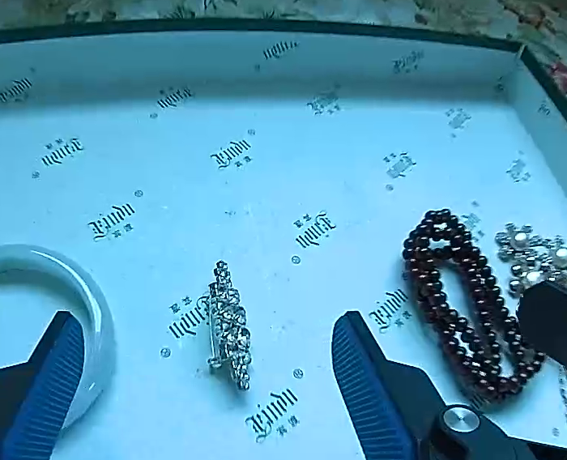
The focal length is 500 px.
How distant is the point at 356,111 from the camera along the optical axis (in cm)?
24.2

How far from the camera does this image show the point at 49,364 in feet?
0.306

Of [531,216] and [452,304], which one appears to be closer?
[452,304]

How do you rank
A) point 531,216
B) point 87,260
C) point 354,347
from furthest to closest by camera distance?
point 531,216
point 87,260
point 354,347

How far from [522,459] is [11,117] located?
22.6 centimetres

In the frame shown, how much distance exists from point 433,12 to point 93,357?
0.355 metres

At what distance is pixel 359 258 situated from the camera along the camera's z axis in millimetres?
193

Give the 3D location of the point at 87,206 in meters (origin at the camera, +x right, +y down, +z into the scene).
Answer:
(-0.075, -0.009, 0.181)

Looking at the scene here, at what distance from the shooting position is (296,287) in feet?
0.593

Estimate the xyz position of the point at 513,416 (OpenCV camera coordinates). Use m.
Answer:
(0.090, 0.071, 0.167)

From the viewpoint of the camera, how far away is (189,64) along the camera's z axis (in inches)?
8.72

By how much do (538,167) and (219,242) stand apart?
18.2 cm

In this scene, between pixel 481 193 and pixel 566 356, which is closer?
pixel 566 356

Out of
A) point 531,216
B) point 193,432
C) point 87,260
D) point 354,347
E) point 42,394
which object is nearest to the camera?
point 42,394

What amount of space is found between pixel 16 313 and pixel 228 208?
0.293 feet

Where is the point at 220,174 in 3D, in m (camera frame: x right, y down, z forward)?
(-0.026, -0.023, 0.203)

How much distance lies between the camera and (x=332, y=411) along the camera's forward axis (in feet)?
0.517

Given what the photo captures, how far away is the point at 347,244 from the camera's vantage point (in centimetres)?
19.6

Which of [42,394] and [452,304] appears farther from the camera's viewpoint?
[452,304]

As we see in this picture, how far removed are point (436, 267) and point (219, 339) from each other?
3.71 inches

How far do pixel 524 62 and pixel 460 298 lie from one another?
0.158m

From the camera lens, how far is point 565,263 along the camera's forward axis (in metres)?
0.197

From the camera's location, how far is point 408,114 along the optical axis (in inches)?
9.83
